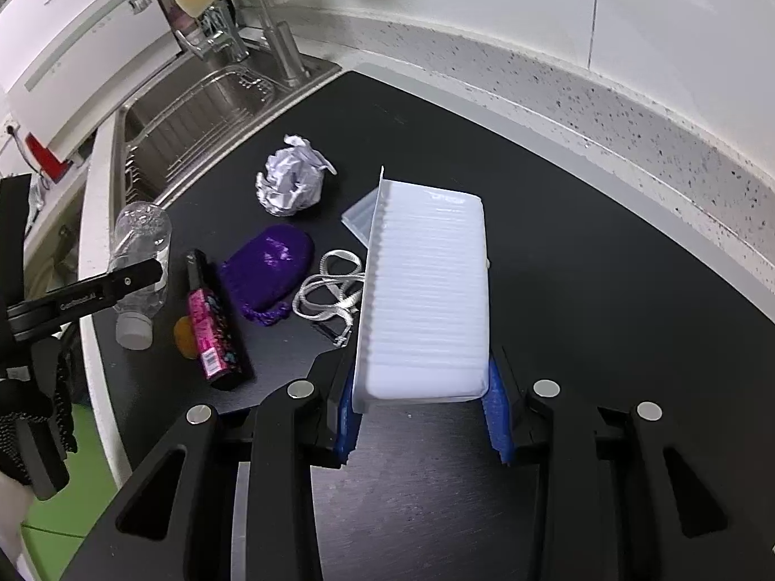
Jaw opening for the white ribbed plastic tray near (x=425, y=305) (cm)? Number only. 4
